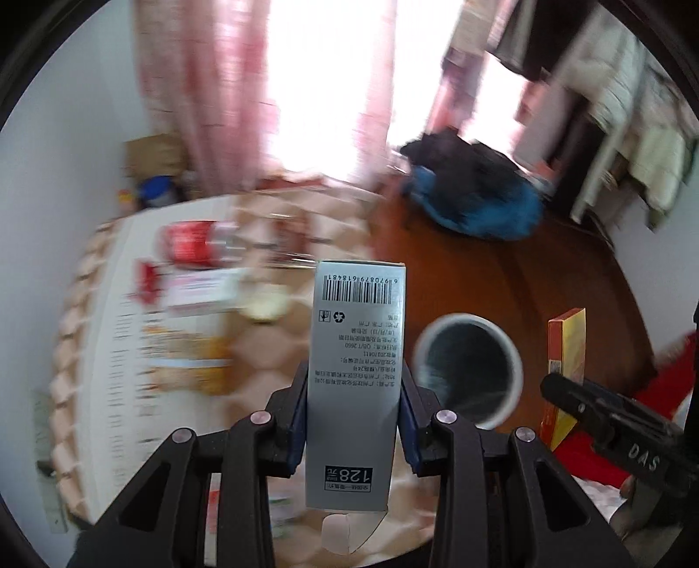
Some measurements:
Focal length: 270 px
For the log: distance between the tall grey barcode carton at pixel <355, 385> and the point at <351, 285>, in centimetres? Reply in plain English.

The tall grey barcode carton at pixel <355, 385> and the point at <351, 285> sit about 3.5 centimetres from each other.

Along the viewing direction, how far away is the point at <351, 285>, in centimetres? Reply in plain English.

The distance between the lens and the point at <351, 285> is 9.4 centimetres.

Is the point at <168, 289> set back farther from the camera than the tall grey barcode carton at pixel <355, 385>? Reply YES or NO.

YES

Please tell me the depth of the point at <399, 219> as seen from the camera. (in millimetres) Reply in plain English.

The point at <399, 219> lies at roughly 1038 millimetres from the camera.

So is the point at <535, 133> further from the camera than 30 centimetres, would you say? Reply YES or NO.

YES

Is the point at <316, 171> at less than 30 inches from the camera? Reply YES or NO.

NO

